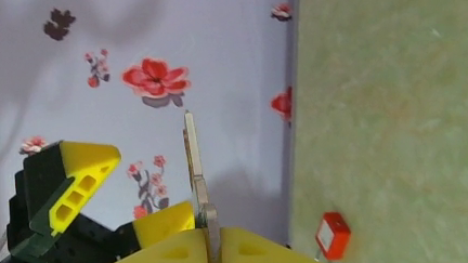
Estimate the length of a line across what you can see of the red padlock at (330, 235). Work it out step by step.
True size ~ 4.4 cm
Endpoints: (316, 231), (349, 242)
Apparent size = sqrt((349 - 316)**2 + (242 - 231)**2) = 35 px
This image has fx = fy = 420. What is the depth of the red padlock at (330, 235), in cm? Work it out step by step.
Distance from the camera = focal length * true size / apparent size = 420 * 4.4 / 35 = 52.8 cm
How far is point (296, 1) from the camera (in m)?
0.795
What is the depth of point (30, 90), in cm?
70.2
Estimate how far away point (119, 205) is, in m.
0.715
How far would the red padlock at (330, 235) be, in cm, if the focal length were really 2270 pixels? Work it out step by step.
Distance from the camera = focal length * true size / apparent size = 2270 * 4.4 / 35 = 285.4 cm
